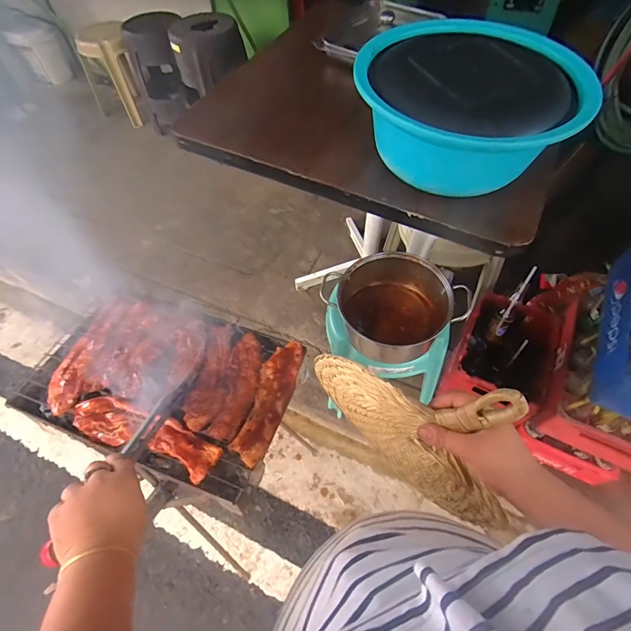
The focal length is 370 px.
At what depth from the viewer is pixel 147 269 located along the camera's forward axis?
1582 mm

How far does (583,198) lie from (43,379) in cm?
157.7

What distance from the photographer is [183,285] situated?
58.37 inches

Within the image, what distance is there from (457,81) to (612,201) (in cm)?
84.3

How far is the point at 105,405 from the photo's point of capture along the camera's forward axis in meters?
0.64

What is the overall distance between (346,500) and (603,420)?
2.630ft

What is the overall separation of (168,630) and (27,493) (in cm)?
71.3

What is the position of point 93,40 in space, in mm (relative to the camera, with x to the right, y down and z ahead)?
(-1092, -1353, 1817)

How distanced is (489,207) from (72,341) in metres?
0.85

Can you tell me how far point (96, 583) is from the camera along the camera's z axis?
1.139ft

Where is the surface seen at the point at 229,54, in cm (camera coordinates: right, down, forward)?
(-37.8, -114.5, 161.9)

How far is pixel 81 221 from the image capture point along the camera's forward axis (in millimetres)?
1809

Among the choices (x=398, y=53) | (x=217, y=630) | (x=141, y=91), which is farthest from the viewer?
(x=141, y=91)

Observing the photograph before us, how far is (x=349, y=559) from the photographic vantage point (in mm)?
324

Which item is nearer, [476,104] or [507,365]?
[476,104]

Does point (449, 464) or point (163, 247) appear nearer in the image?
point (449, 464)

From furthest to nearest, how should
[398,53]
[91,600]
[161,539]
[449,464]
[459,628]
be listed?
[161,539] → [398,53] → [449,464] → [91,600] → [459,628]

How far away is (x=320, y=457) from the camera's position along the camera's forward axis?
1.35 metres

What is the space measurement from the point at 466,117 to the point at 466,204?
6.12 inches

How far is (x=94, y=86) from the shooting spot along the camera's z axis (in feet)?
6.96

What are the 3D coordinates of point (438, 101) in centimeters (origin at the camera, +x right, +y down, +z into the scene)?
(19.3, -33.4, 57.7)

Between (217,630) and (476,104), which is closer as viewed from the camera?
(476,104)

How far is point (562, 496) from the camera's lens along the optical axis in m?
0.37
